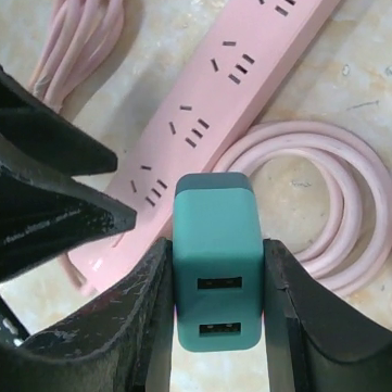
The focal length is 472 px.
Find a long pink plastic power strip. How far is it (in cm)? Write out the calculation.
Position in the image: (233, 68)
Opposite edges: (168, 95), (234, 142)
Apparent size = √((234 − 168)² + (142 − 95)²) = 81 px
Real size ≈ 4.5 cm
Depth = focal length × real size / apparent size = 472 × 4.5 / 81 = 26.2 cm
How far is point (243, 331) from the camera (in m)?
0.135
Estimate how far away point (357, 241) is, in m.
0.263
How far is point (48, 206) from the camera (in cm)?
21.3
